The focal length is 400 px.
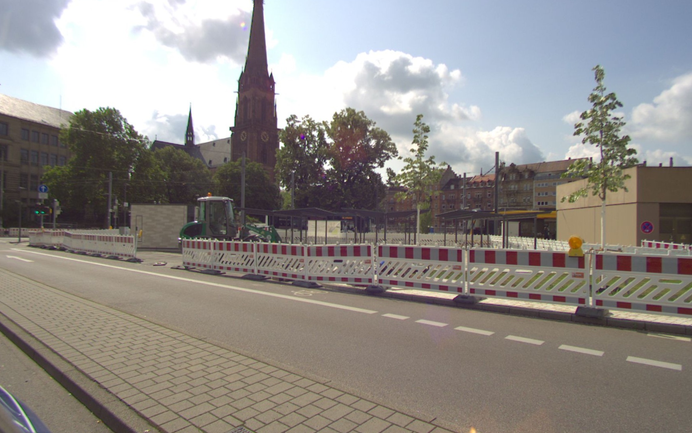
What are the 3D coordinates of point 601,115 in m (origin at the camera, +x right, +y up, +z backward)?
(6.84, 2.63, -10.82)

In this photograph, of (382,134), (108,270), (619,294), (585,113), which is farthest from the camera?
(382,134)

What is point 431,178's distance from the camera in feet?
51.3

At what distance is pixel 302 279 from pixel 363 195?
5173 cm

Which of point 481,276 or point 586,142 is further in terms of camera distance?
point 481,276

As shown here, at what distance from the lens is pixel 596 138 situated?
11.2 m

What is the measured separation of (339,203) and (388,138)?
1277 centimetres

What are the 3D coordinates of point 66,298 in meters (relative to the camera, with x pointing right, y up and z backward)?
(-5.07, -1.46, -7.29)

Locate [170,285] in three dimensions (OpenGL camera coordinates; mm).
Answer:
(-4546, -1740, -10406)

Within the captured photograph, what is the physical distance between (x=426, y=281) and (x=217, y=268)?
6.70 metres

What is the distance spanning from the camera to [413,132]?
50.8 ft

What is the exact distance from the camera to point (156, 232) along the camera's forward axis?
26235 millimetres

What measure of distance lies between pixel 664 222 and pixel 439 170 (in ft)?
41.0

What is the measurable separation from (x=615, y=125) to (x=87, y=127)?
7551 centimetres

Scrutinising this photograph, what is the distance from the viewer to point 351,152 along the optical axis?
6590 centimetres

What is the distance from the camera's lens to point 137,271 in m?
13.8

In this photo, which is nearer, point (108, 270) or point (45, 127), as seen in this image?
point (108, 270)

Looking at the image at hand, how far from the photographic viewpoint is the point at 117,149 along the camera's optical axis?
65.6 m

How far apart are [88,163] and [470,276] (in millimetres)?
65939

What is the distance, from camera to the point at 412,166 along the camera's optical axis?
1523 centimetres

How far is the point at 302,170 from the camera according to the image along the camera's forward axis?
65.0 metres

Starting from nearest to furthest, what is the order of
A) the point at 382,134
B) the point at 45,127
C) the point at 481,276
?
the point at 481,276 → the point at 382,134 → the point at 45,127

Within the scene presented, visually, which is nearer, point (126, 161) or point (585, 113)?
point (585, 113)
